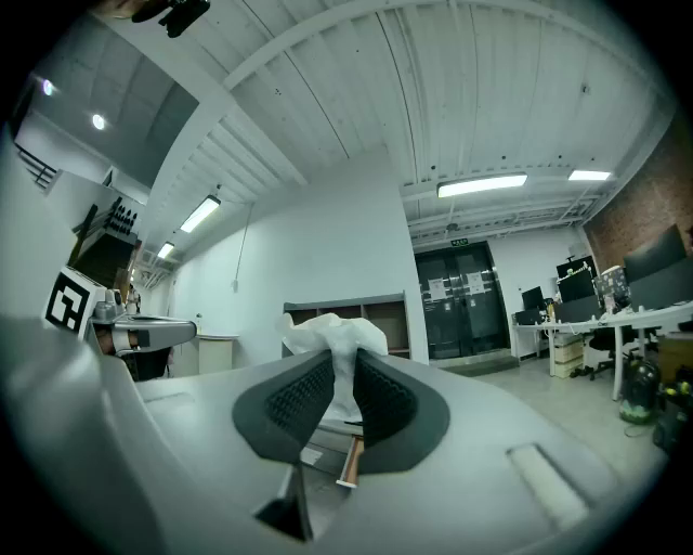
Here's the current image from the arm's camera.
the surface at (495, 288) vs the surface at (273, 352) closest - the surface at (273, 352)
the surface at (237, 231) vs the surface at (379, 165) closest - the surface at (379, 165)
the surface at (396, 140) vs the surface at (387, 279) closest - the surface at (387, 279)
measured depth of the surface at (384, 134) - 1.35 metres
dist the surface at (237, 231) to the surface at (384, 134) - 2.25 metres
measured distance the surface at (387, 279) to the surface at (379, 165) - 1.12 metres
